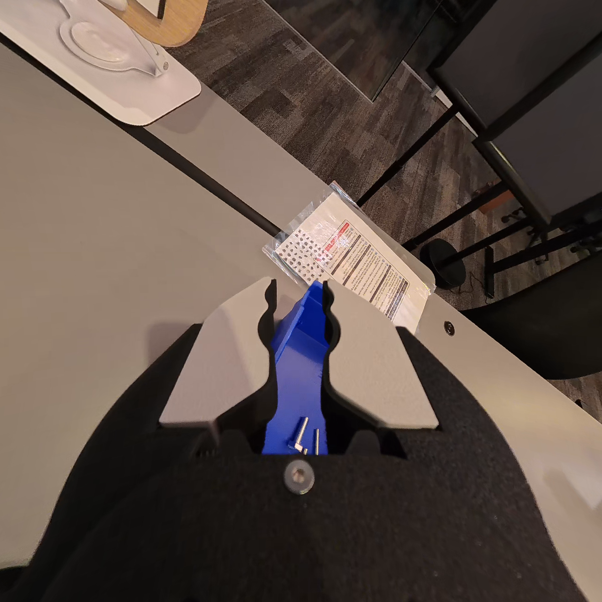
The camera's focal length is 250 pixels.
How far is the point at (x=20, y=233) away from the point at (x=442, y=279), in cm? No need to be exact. Approximately 191 cm.
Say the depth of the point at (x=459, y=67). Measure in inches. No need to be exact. Approximately 25 in.
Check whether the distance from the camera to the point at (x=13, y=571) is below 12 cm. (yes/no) No.
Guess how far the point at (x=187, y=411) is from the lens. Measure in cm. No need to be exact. Approximately 6 cm.
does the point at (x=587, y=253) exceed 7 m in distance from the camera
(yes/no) No.
